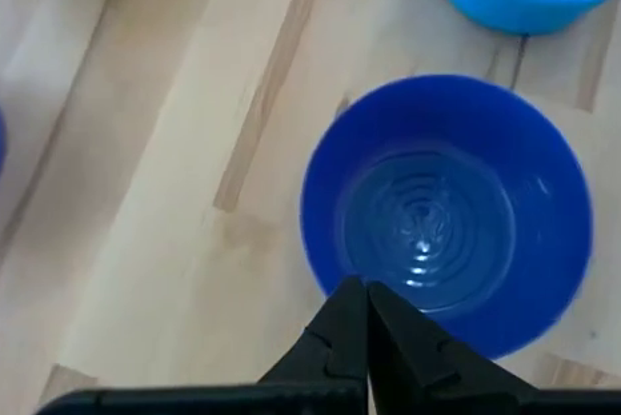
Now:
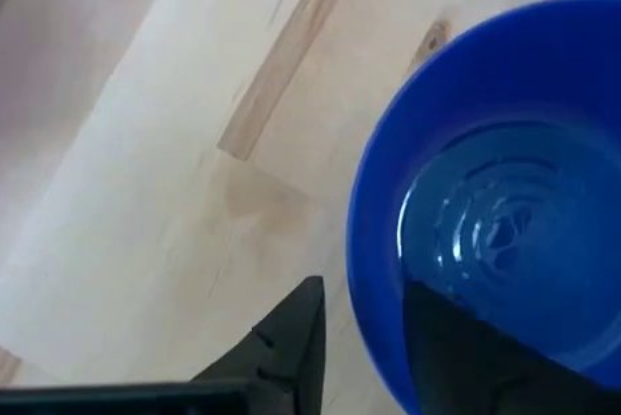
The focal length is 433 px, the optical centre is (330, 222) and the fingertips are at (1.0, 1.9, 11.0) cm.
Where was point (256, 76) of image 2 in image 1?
[232, 153]
